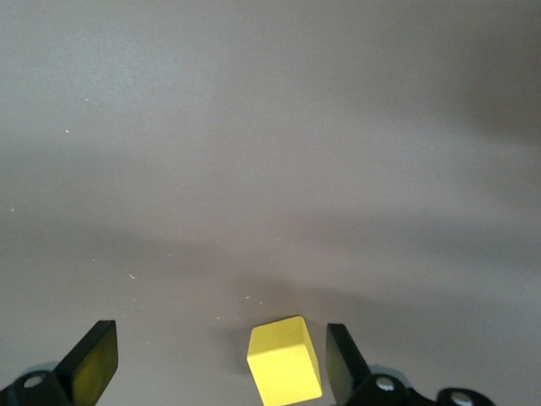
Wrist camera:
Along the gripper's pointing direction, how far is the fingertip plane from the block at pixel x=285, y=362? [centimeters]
about 10.8 centimeters
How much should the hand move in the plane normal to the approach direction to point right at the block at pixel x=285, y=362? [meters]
0.041 meters to the right, then 0.080 meters down
